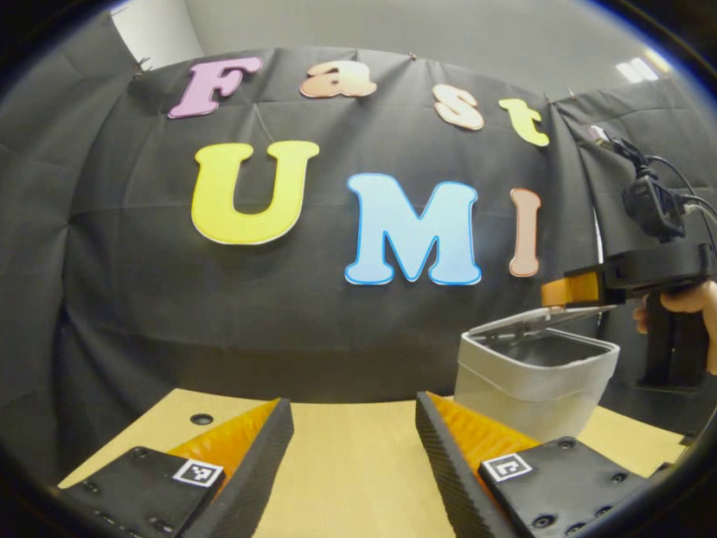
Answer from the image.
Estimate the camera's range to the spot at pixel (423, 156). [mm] About 663 mm from the camera.
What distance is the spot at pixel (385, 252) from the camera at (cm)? 65.0 cm, roughly.
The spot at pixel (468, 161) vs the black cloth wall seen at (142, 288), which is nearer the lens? The black cloth wall seen at (142, 288) is closer.
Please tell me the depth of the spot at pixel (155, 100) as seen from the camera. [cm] It's roughly 54.6 cm from the lens.
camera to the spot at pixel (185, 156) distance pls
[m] It's 0.577 m away.
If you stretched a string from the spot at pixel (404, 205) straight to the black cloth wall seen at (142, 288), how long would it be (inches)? roughly 28.1 in
